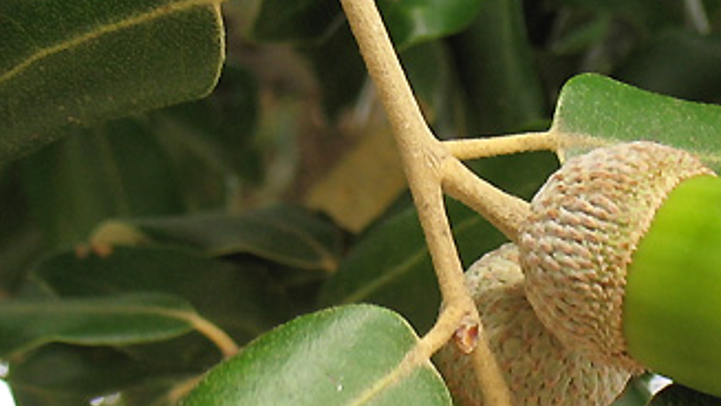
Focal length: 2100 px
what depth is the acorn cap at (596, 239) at 0.134 m
